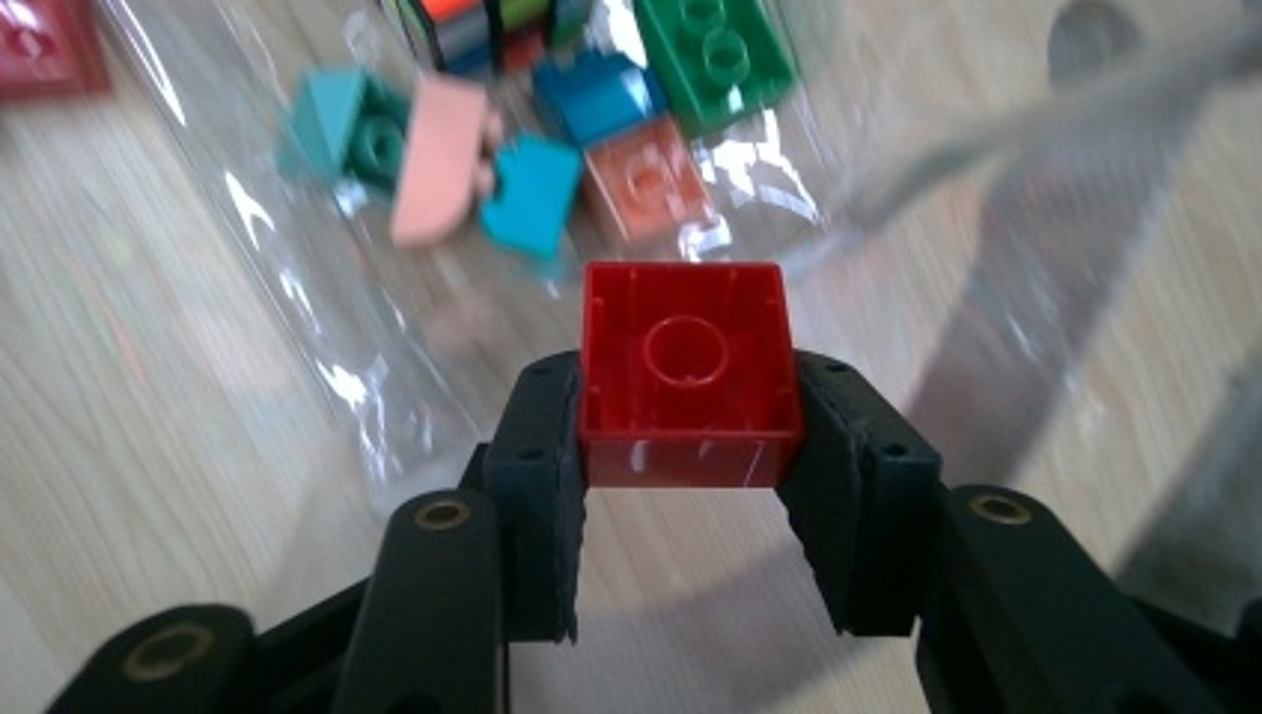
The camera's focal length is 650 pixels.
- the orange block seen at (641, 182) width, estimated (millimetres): 32
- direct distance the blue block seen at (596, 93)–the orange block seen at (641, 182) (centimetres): 3
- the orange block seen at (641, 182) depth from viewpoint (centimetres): 20
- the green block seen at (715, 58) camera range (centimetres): 19
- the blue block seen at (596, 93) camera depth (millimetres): 192
